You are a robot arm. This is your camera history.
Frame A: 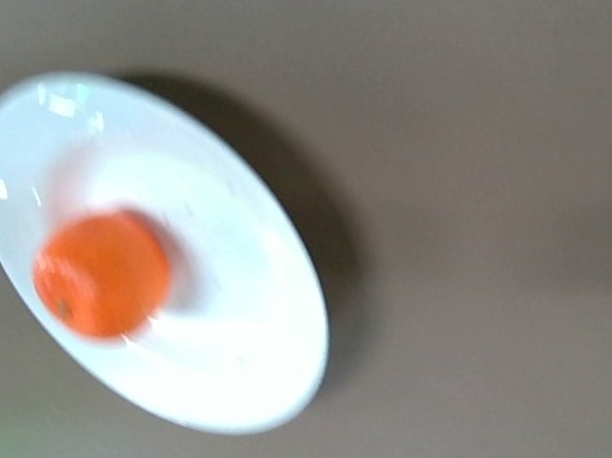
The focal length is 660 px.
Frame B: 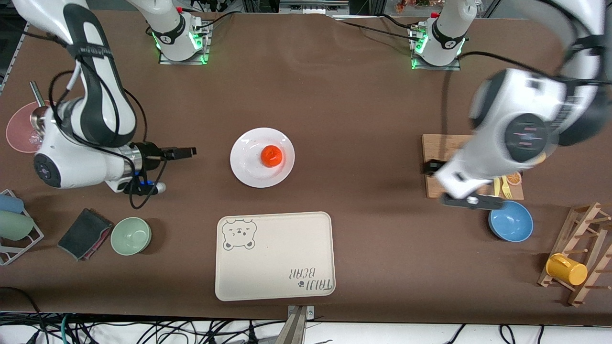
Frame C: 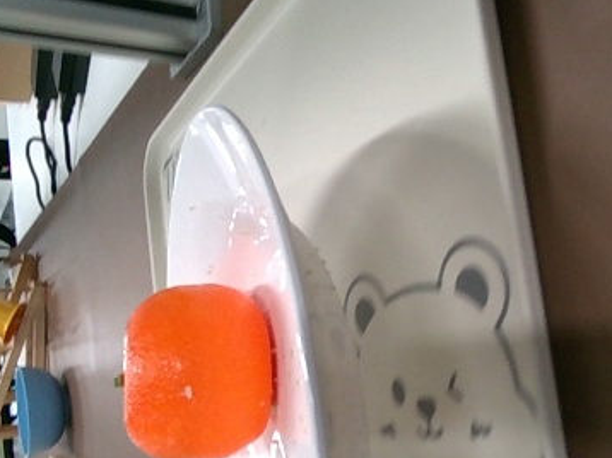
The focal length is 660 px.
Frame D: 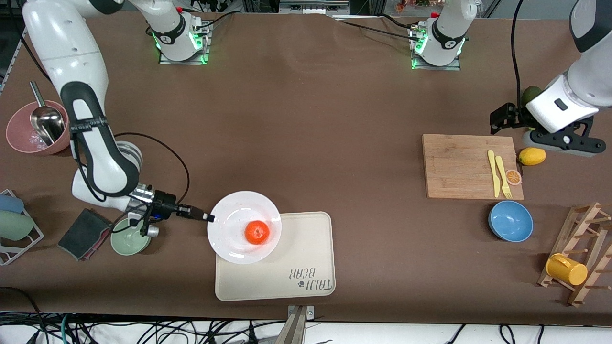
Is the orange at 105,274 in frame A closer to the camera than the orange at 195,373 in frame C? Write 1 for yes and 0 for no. 0
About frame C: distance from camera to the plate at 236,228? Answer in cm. 24.6cm
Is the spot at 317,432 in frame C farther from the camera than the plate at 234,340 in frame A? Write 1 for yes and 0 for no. 0
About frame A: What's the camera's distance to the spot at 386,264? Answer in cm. 34.2cm
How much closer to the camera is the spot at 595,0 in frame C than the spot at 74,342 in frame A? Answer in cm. 27.5cm
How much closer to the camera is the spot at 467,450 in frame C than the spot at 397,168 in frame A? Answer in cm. 8.5cm
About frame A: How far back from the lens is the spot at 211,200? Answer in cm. 36.9cm
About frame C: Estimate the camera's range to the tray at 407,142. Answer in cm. 26.2cm
